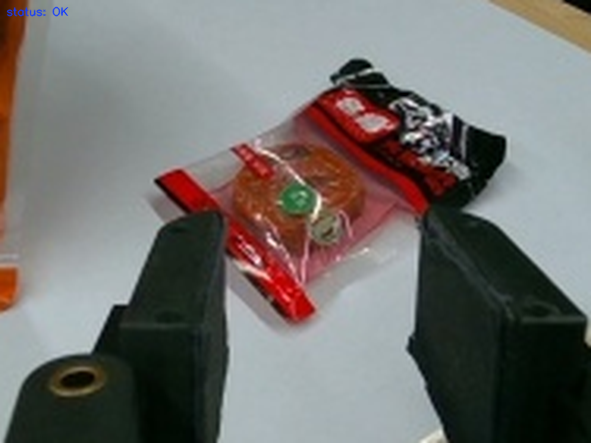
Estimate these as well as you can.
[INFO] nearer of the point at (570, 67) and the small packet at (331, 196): the small packet at (331, 196)
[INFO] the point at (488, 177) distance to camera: 348 millimeters
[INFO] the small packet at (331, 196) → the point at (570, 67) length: 210 millimeters
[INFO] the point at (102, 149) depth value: 380 millimeters
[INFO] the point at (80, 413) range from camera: 63 millimeters
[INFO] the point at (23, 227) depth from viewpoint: 337 millimeters
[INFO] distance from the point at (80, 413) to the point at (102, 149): 334 millimeters
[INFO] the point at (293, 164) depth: 339 millimeters
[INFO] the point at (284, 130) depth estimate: 360 millimeters
